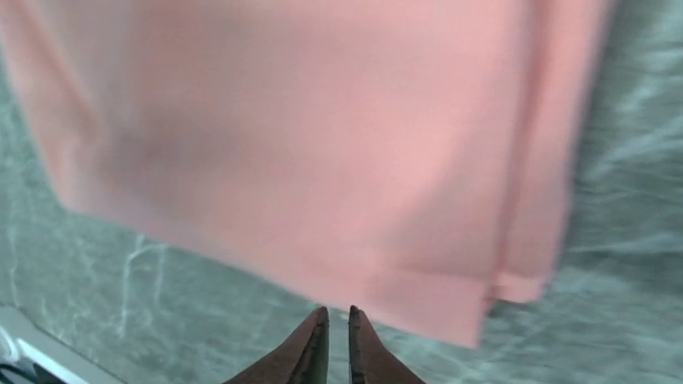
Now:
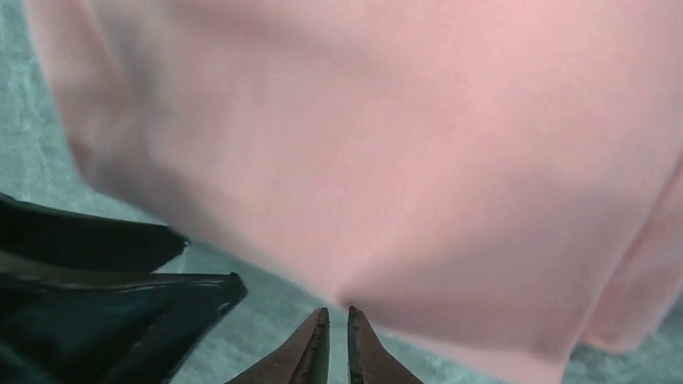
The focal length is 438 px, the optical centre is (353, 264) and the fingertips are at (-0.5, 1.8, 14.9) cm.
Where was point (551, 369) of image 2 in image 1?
[472, 324]
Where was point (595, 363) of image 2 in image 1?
[513, 317]
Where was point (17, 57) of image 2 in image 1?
out of view
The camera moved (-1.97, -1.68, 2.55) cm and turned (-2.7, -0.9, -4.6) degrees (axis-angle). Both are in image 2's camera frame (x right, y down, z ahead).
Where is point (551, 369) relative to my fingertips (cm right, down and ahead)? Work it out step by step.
Match in image 1: (472, 324)
Lens distortion: small
Without the rotation = (472, 324) rotated by (2.7, 0.9, 4.6) degrees = (474, 313)
Shift in x = 474 - 551 = -77 px
Pixels from centre = 474 - 353 = 121 px
Depth = (focal length * move right - pixels from centre * move ahead) / shift = (438 * (-1.97) - 121 * 2.55) / (-77) = (-862.86 - 308.55) / (-77) = -1171.41 / (-77) = 15.2 cm
Right of the camera = (x - centre x) * depth / focal length = (551 - 353) * 15.2 / 438 = 6.9 cm
Down from the camera = (y - centre y) * depth / focal length = (369 - 264) * 15.2 / 438 = 3.6 cm
From the fingertips = (right, down, depth) - fingertips = (6.9, 3.6, 15.2) - (-0.5, 1.8, 14.9) = (7.4, 1.8, 0.3) cm
Between the fingers? no
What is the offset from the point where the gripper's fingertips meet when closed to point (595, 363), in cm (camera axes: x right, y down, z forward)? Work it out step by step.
Match in image 1: (513, 317)
Lens distortion: small
Without the rotation = (513, 317) rotated by (2.7, 0.9, 4.6) degrees = (516, 309)
Shift in x = 516 - 595 = -79 px
Pixels from centre = 516 - 353 = 163 px
Depth = (focal length * move right - pixels from centre * move ahead) / shift = (438 * (-1.97) - 163 * 2.55) / (-79) = (-862.86 - 415.65) / (-79) = -1278.51 / (-79) = 16.2 cm
Right of the camera ≈ 9.1 cm
Down from the camera ≈ 3.7 cm
From the fingertips = (right, down, depth) - fingertips = (9.1, 3.7, 16.2) - (-0.5, 1.8, 14.9) = (9.6, 1.9, 1.3) cm
Between the fingers? no
